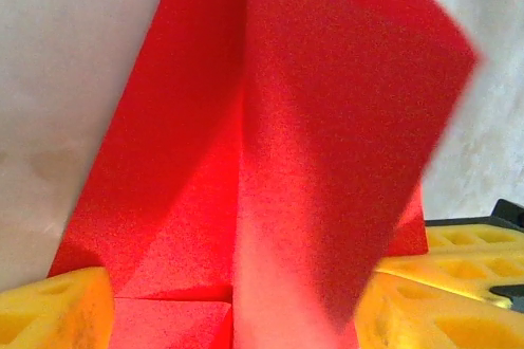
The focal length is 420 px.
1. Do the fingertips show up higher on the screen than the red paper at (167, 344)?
yes
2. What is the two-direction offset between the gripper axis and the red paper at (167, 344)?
left: 1.7cm / down: 2.5cm
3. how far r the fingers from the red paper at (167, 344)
approx 3.1cm
